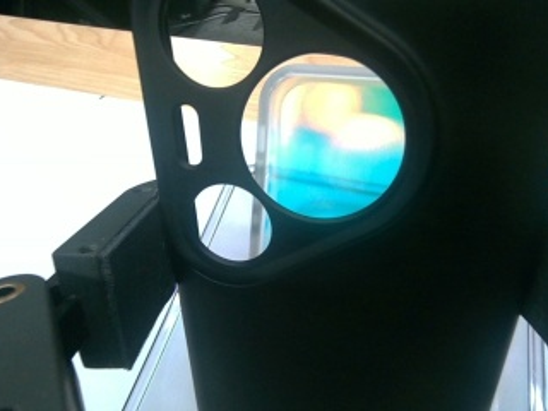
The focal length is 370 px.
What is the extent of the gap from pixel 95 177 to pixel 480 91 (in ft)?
0.762

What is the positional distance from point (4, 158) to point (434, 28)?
29.0 centimetres

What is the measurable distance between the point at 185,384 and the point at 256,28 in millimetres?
1493

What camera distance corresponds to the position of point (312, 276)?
80 mm

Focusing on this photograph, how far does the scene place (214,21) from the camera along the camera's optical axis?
1.498 meters

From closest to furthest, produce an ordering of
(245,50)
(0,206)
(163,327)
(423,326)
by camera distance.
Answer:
(423,326) → (163,327) → (0,206) → (245,50)

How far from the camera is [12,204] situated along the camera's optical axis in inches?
9.42

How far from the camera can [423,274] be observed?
0.076m

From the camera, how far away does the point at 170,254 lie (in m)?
0.087

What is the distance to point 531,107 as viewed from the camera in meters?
0.060

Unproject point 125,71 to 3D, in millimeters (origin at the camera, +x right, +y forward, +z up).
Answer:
(-127, 330, 116)

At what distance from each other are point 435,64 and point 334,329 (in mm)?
59

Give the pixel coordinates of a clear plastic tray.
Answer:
(283, 81)

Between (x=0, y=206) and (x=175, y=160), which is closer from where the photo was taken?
(x=175, y=160)

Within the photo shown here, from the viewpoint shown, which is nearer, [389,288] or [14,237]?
[389,288]

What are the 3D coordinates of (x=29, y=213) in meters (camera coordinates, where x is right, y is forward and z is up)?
(-0.145, 0.233, -0.005)

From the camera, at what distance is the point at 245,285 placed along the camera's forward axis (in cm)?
8.4

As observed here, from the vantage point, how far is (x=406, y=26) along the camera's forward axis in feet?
0.196

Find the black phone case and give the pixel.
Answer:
(369, 213)
